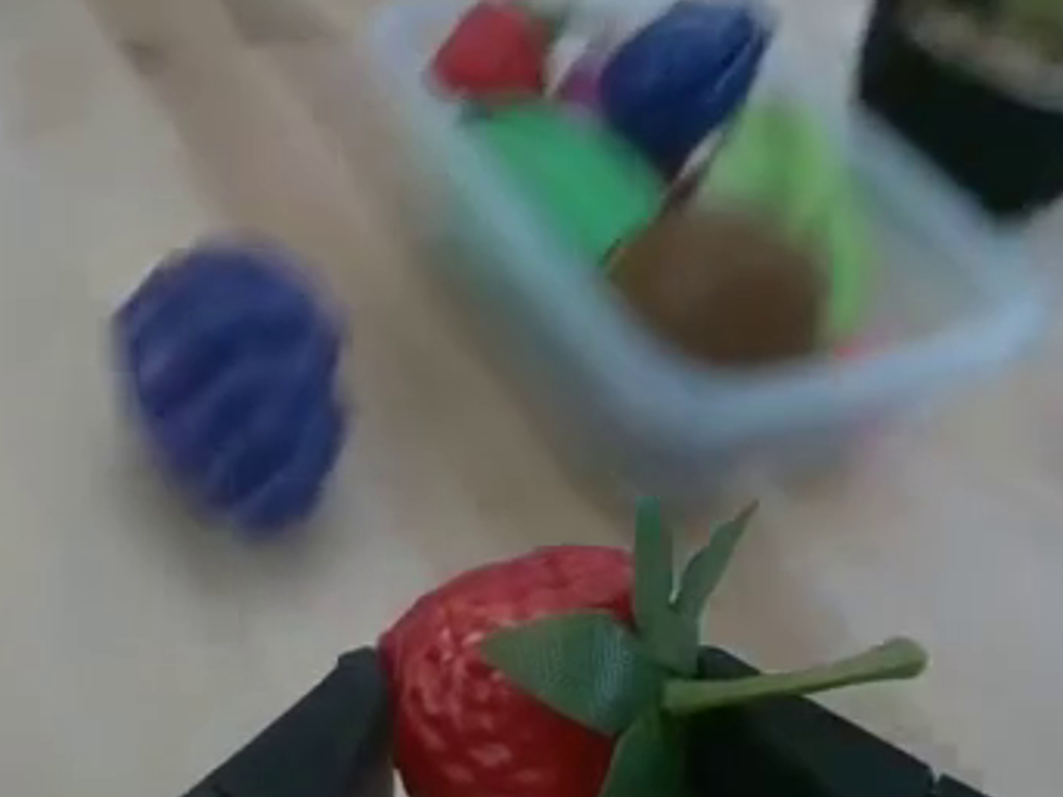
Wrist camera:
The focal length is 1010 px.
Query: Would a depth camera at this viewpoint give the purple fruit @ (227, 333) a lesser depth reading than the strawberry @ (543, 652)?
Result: no
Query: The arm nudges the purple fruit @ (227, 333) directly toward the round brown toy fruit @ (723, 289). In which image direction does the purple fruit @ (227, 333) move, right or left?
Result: right
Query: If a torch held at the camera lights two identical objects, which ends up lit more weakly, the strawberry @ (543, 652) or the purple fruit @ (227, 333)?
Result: the purple fruit
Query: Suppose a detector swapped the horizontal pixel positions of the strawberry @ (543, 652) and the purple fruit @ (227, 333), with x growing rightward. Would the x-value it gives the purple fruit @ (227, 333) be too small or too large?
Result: too large
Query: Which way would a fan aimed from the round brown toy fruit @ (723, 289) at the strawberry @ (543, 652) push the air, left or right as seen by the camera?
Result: left
